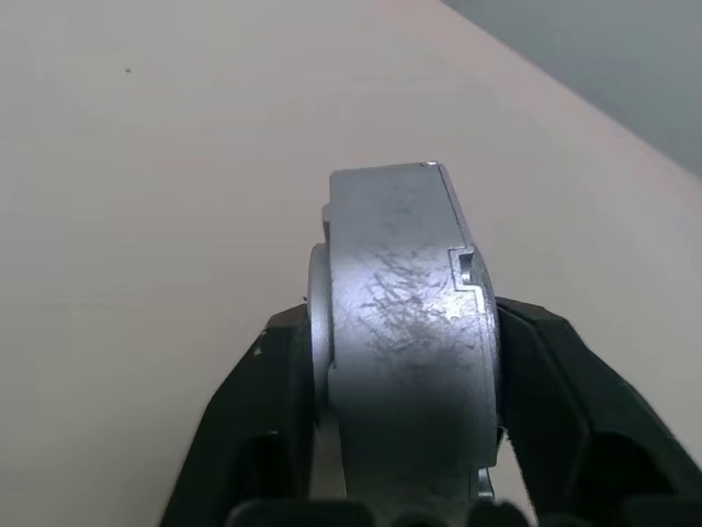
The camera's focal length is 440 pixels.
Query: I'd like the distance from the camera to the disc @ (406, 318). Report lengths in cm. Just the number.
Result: 8.0
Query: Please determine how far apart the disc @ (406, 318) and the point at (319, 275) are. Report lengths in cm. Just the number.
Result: 2.3
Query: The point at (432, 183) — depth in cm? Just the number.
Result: 10.2
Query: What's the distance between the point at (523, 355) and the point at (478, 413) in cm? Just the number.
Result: 1.3
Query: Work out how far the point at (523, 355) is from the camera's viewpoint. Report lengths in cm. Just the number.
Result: 7.7
